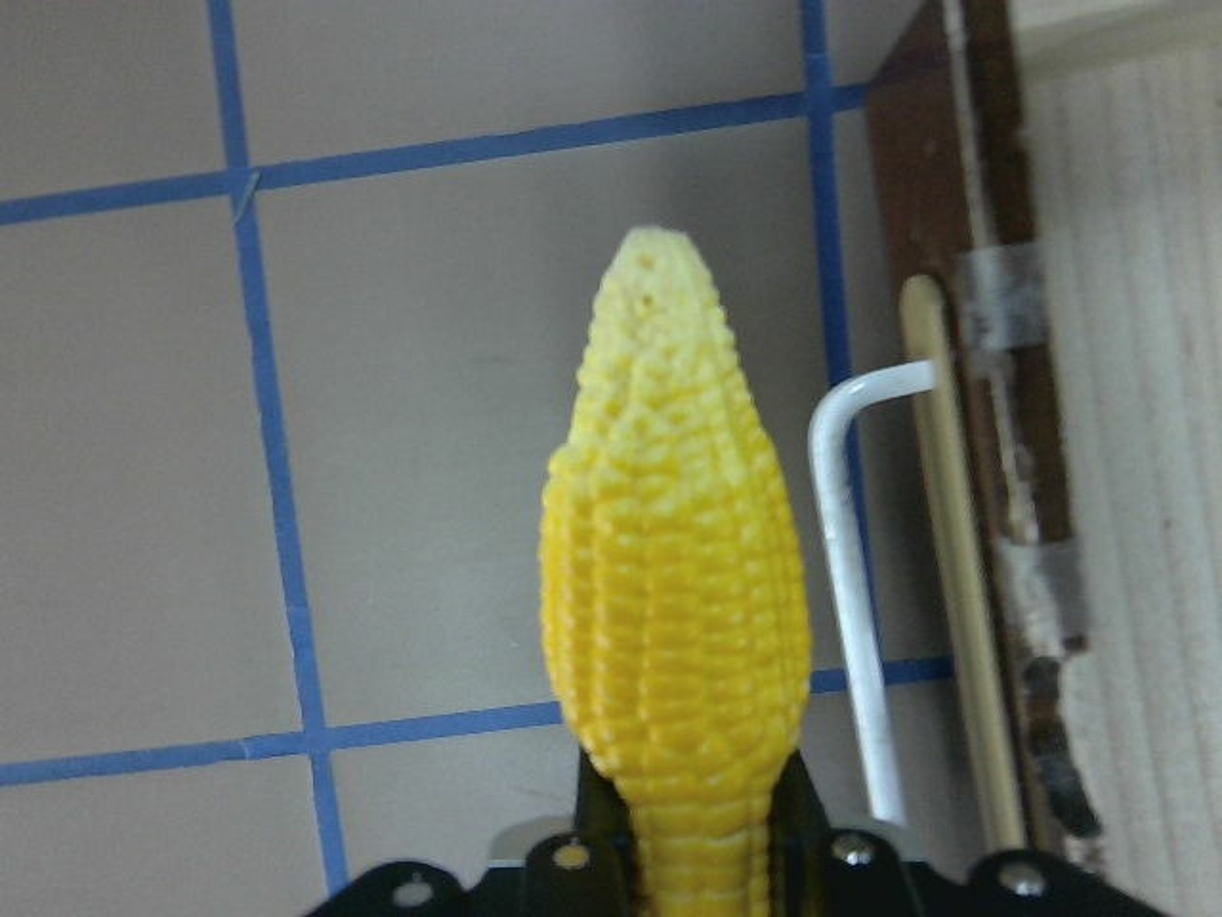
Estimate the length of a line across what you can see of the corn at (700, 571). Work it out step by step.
Actual size: about 4.0 cm
Edge pixels: (543, 576), (801, 569)
Size in pixels = sqrt((801 - 543)^2 + (576 - 569)^2) = 258 px
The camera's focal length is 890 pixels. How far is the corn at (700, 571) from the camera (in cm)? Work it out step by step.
Depth = focal length * actual size / size in pixels = 890 * 4.0 / 258 = 13.8 cm
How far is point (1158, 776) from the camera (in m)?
0.33
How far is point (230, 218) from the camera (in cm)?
37.6
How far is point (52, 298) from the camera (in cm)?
38.2
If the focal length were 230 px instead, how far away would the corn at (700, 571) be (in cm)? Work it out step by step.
Depth = focal length * actual size / size in pixels = 230 * 4.0 / 258 = 3.6 cm
